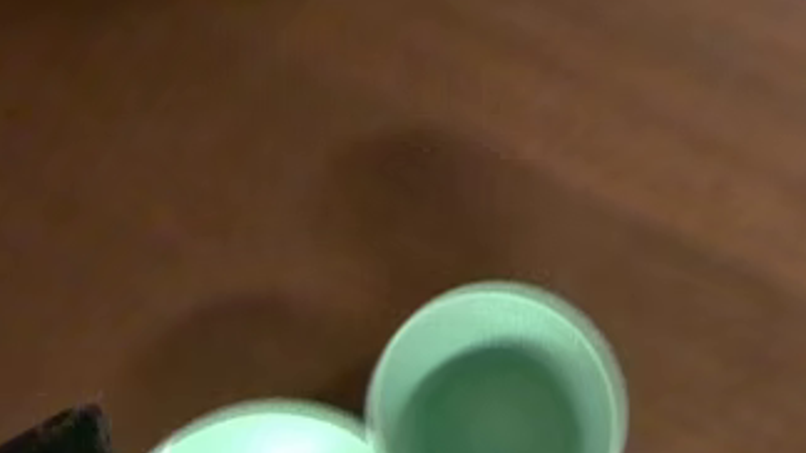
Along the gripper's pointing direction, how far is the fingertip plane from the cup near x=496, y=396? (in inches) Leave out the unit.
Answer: 7.1
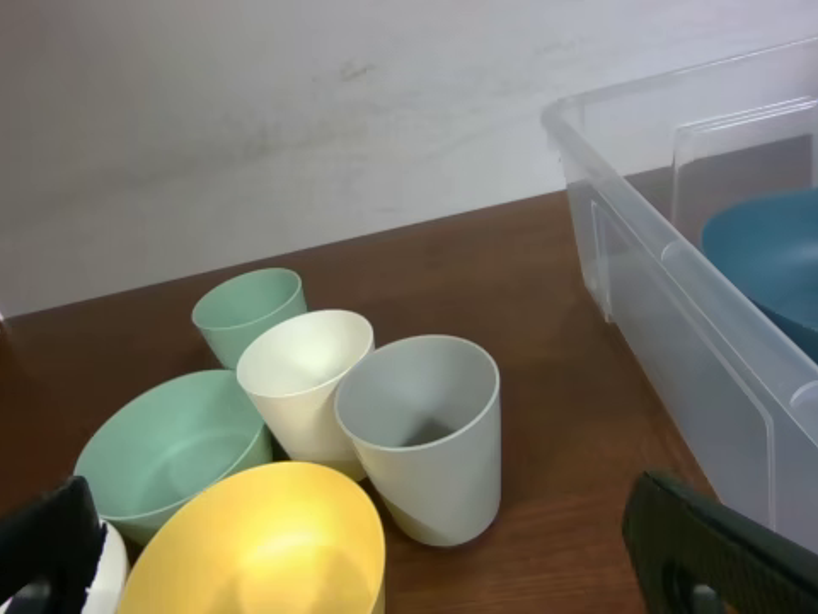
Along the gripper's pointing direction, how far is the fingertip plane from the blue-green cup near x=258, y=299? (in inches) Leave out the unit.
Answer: 11.8
